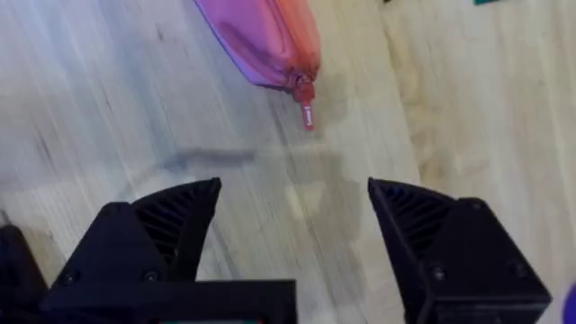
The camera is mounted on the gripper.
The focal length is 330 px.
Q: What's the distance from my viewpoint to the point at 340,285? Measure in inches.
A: 14.0 inches
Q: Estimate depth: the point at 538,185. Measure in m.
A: 0.394 metres
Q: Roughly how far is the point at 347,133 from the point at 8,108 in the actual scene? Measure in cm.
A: 30.5 centimetres
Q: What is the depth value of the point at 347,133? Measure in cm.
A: 34.1 centimetres
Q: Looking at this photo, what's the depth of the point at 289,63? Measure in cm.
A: 25.0 centimetres
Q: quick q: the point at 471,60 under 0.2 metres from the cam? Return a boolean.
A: False
